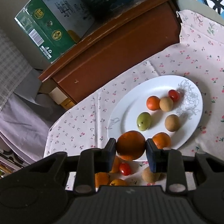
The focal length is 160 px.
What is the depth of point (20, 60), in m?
0.626
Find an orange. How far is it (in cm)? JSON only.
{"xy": [131, 145], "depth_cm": 13.5}
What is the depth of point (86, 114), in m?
0.464
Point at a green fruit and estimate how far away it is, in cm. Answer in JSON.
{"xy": [143, 121], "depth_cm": 28.6}
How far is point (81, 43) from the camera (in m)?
0.403
